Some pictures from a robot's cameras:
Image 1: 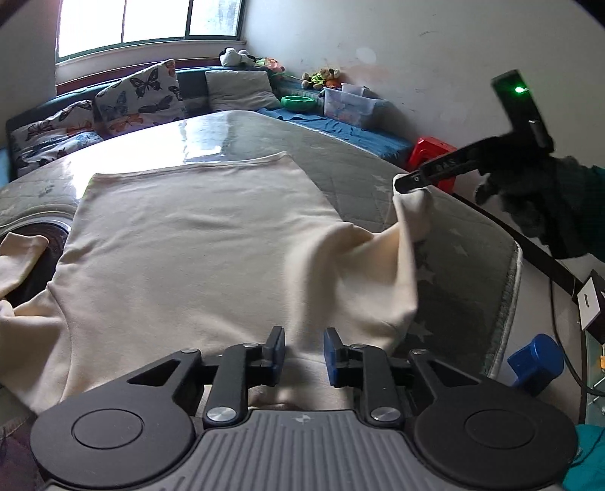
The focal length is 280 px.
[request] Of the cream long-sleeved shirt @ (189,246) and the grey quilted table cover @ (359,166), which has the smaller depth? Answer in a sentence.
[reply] The cream long-sleeved shirt is closer.
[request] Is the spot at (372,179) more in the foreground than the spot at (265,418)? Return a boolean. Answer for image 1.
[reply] False
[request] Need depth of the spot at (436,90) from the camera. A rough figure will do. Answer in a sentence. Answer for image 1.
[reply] That's 1.51 m.
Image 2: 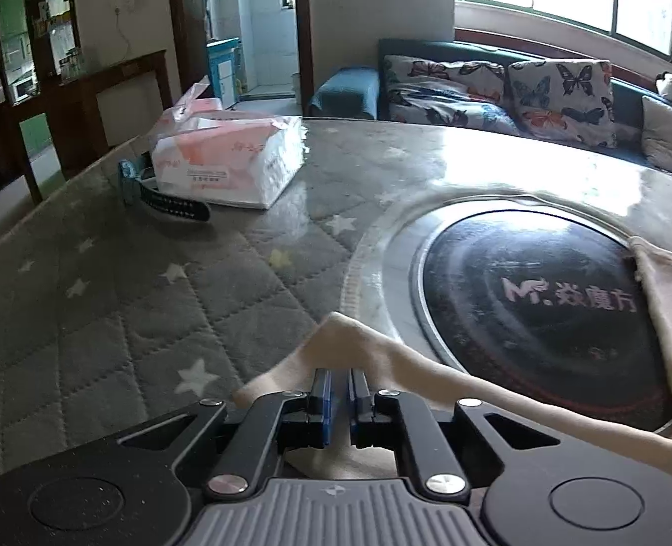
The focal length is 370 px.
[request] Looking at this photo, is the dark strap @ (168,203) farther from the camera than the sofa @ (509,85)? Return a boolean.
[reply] False
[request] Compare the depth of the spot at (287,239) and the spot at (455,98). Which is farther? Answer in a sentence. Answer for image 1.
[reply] The spot at (455,98) lies farther out.
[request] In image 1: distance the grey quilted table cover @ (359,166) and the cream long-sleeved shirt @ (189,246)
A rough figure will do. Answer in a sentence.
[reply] I'd say 0.31 m.
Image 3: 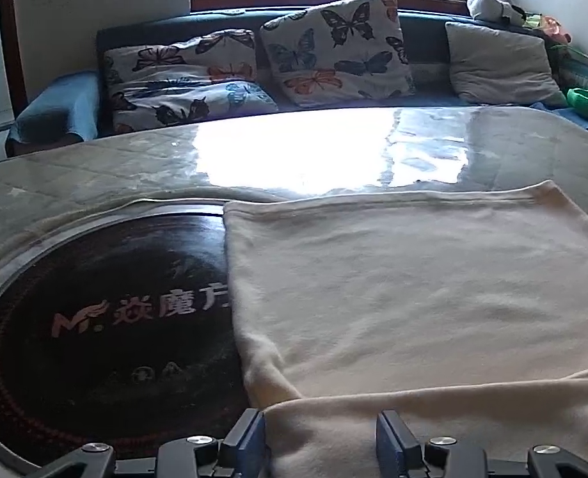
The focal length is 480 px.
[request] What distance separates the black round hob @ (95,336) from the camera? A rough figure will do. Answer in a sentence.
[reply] The depth is 0.24 m.
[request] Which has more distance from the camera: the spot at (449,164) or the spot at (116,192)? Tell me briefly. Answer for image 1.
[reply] Farther: the spot at (116,192)
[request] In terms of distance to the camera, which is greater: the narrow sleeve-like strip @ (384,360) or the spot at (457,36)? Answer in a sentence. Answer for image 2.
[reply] I think the spot at (457,36).
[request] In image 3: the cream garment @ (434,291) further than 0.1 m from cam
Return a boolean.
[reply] True
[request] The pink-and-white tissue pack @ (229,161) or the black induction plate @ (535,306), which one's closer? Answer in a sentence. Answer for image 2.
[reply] The black induction plate is nearer.
